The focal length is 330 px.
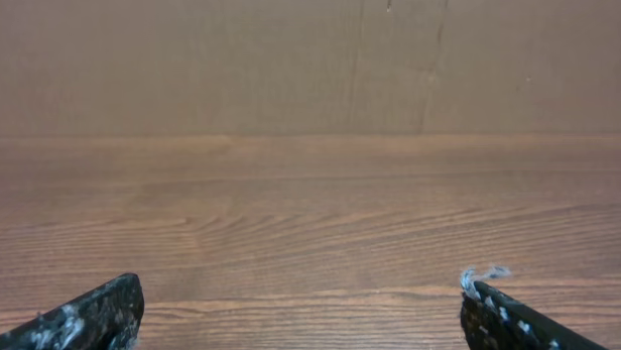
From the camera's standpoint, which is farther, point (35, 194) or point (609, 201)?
point (609, 201)

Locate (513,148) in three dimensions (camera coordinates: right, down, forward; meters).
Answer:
(0.374, -0.048, 0.603)

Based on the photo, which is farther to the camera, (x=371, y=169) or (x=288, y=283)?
(x=371, y=169)

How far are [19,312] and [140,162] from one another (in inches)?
10.71

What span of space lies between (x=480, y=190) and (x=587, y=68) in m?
0.39

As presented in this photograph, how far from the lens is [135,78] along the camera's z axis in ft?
1.80

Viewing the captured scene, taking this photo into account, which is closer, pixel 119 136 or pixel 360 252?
pixel 360 252

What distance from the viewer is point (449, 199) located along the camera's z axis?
44.7 centimetres

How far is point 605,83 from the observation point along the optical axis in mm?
645

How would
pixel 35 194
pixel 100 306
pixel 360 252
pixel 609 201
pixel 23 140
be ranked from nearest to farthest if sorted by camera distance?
1. pixel 100 306
2. pixel 360 252
3. pixel 35 194
4. pixel 609 201
5. pixel 23 140

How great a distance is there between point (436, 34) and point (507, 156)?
0.25 meters

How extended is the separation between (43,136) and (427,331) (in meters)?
0.68

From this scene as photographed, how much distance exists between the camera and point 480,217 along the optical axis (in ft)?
1.36

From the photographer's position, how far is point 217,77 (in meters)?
0.56

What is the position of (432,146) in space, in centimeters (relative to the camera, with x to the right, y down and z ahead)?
(22.2, -5.1, 59.5)

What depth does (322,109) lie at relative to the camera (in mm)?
610

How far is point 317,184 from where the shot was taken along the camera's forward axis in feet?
1.54

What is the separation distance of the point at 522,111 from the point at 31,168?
0.86m

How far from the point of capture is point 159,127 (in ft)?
1.95

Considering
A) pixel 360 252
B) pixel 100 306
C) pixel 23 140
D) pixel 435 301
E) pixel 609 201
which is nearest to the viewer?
pixel 100 306

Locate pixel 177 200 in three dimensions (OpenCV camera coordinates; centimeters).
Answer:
(-17.3, 3.3, 42.4)

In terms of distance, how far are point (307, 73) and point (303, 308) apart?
1.358 ft

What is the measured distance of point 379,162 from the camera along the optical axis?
53.6 cm
